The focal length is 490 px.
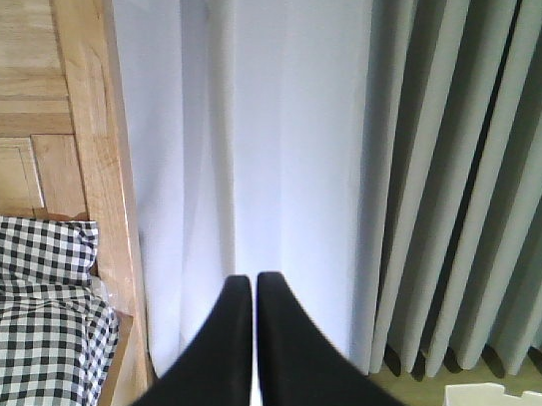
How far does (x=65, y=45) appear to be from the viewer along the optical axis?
2.136ft

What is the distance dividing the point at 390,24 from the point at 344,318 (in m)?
0.553

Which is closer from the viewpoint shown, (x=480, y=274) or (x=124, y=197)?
(x=124, y=197)

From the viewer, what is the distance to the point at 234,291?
10.7 cm

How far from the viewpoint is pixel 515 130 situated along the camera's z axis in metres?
1.027

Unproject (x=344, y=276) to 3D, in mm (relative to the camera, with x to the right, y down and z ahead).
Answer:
(139, 139, 947)

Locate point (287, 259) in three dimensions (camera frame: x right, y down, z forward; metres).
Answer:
(0.032, 0.107, 0.933)

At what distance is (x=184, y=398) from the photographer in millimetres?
70

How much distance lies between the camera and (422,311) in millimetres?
1179

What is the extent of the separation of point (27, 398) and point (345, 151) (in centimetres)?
58.8

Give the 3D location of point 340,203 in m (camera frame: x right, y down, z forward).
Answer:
(0.125, 0.002, 0.891)

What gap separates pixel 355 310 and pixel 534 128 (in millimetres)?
528

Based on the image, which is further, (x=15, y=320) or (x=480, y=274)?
(x=480, y=274)

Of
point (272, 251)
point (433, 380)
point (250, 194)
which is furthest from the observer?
point (433, 380)

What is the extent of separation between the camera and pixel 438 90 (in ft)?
2.992

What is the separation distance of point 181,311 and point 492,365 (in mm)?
870

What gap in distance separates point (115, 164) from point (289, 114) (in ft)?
0.979

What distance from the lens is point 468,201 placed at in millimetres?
1046

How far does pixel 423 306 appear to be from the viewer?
1.170 m

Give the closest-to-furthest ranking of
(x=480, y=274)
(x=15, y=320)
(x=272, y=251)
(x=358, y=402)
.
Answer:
(x=358, y=402)
(x=15, y=320)
(x=272, y=251)
(x=480, y=274)

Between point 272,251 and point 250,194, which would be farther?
point 272,251

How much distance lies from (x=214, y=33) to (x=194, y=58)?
2.93 inches

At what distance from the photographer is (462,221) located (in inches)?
42.38
